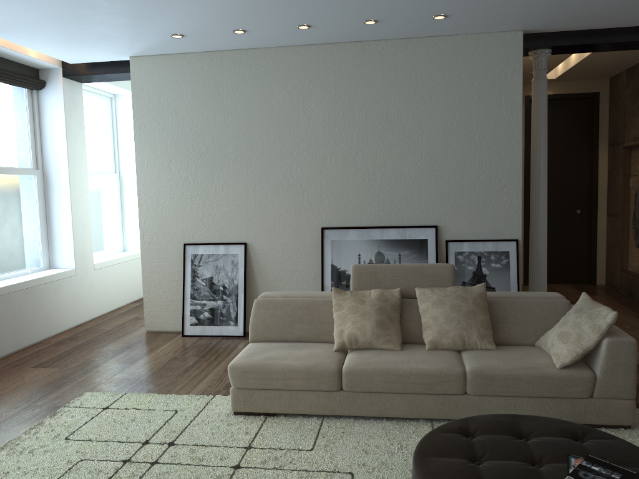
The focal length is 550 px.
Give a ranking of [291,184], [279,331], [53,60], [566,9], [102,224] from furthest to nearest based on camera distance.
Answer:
[102,224] > [53,60] > [291,184] > [566,9] > [279,331]

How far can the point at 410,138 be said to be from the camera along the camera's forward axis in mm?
5547

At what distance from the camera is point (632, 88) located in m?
7.12

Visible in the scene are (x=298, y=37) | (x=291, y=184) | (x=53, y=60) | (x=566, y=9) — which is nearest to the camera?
(x=566, y=9)

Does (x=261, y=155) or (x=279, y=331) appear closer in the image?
(x=279, y=331)

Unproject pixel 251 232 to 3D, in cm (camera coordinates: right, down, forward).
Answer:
(-72, -8, 589)

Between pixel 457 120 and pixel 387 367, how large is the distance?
114 inches

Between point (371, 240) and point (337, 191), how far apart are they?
61 cm

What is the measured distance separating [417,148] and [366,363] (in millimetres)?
2661

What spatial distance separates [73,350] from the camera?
552 cm

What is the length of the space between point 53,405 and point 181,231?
2367mm

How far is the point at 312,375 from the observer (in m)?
3.62

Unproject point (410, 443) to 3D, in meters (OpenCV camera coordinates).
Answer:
(0.54, 1.21, 3.28)

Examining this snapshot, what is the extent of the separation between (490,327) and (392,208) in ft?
6.70

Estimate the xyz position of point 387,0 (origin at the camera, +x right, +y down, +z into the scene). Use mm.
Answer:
(537, -1880, 4347)

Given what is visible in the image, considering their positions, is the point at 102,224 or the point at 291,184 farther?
the point at 102,224

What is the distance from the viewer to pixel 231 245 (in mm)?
5910

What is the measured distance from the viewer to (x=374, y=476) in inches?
114

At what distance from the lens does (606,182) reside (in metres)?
8.04

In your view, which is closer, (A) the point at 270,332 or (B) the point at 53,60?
(A) the point at 270,332

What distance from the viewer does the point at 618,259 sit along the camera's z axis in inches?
302

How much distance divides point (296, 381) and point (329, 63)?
132 inches

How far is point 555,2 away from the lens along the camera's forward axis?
4.52 meters
